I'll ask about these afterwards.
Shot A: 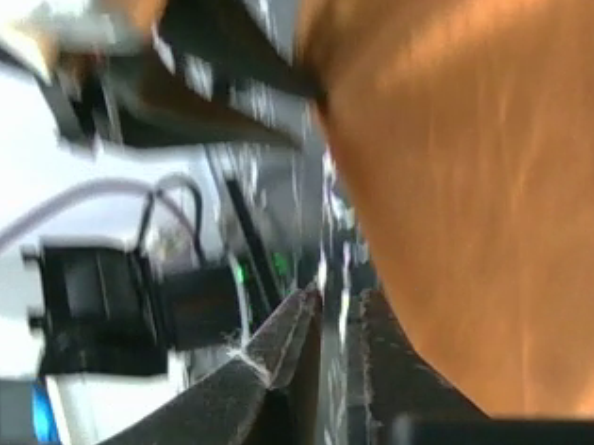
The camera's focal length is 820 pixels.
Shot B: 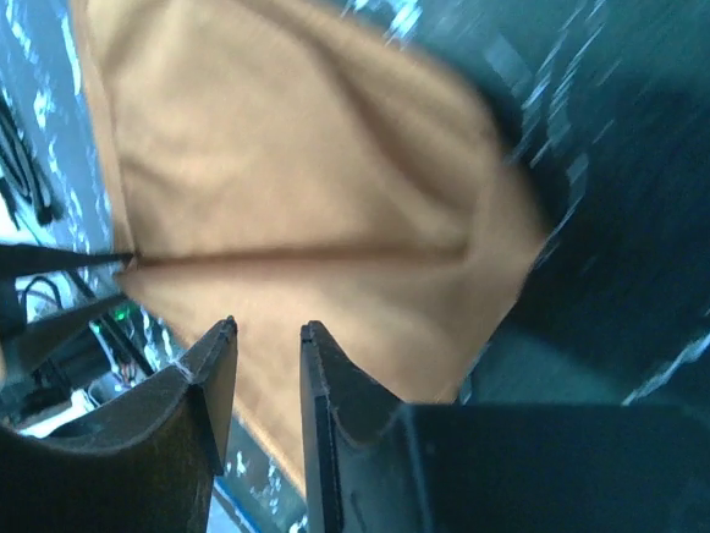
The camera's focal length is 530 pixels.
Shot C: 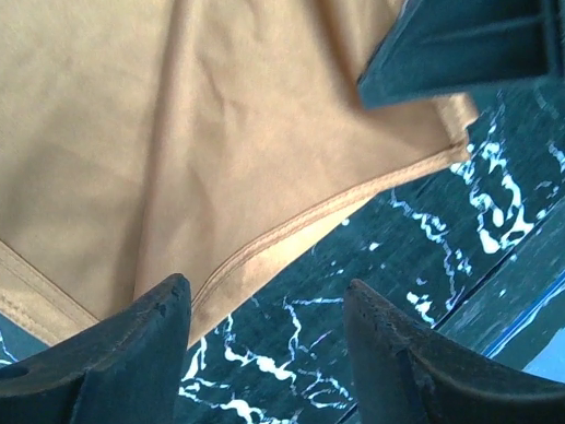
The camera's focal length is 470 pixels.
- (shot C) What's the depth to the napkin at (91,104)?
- 19.4 centimeters
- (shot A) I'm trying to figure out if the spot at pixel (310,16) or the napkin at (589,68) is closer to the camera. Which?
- The napkin at (589,68)
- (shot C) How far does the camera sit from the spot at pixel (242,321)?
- 26.8 centimeters
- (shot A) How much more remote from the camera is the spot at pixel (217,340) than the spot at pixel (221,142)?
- 20.5 centimeters
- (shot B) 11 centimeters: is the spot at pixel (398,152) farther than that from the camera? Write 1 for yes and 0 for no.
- 1
